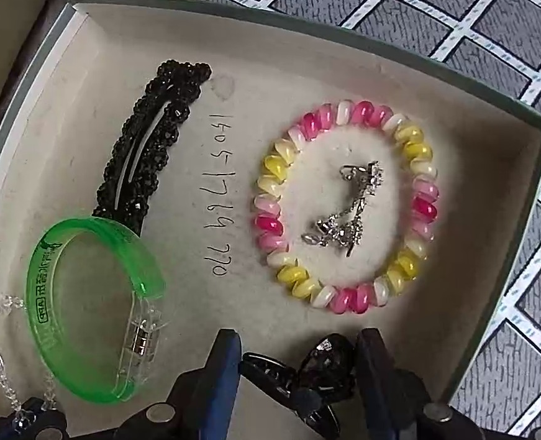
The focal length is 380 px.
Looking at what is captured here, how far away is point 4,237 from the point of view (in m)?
0.173

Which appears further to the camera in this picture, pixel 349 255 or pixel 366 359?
pixel 349 255

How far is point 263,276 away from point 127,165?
0.073 m

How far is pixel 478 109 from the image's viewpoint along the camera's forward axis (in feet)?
0.343

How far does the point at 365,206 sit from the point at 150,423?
0.097m

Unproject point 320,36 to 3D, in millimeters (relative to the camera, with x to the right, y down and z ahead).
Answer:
(16, -62, 117)

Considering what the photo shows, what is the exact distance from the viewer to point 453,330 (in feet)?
0.351

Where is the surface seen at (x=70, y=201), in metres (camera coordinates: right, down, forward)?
(-0.099, -0.011, 0.171)

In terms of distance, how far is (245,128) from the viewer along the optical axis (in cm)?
14.8

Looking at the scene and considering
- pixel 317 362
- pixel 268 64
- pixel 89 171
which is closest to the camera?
pixel 317 362

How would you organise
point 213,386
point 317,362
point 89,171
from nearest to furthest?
point 213,386, point 317,362, point 89,171

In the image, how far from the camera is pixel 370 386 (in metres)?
0.087

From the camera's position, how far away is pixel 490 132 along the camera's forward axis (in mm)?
110

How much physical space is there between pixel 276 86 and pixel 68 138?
0.113 meters

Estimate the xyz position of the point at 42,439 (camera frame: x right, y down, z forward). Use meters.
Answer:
(-0.050, 0.045, 0.061)

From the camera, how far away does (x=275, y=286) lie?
0.136m

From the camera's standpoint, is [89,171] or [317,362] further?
[89,171]

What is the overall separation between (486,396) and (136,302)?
13.2cm

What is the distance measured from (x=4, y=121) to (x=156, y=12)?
0.092m

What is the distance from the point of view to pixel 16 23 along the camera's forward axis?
2.737 ft

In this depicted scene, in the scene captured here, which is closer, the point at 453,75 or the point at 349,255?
the point at 453,75

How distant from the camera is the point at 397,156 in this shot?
0.128 m

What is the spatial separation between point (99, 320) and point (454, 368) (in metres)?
0.143
